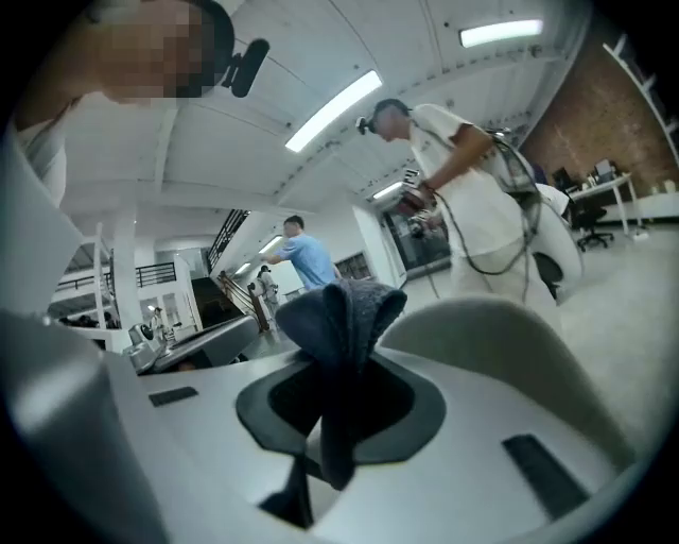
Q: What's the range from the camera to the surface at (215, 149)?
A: Maybe 1395mm.
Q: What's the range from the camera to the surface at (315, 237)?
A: Maybe 4147mm.
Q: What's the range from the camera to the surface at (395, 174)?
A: Maybe 3570mm.
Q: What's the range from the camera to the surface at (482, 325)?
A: Maybe 185mm.
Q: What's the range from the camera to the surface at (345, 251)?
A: Maybe 3721mm.
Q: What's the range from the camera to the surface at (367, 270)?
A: Maybe 3420mm.
